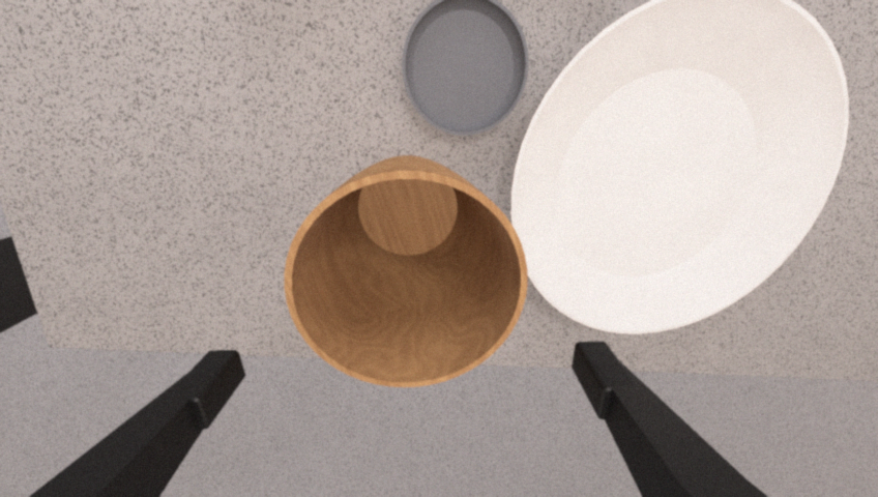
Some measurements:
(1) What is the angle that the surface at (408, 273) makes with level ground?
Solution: around 85°
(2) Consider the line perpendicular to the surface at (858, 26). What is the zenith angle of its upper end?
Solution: around 0°
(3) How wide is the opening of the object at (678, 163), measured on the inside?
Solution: around 232 millimeters
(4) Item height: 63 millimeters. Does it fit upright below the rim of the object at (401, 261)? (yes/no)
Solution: yes
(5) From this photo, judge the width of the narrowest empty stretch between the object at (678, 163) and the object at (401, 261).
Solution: around 29 millimeters
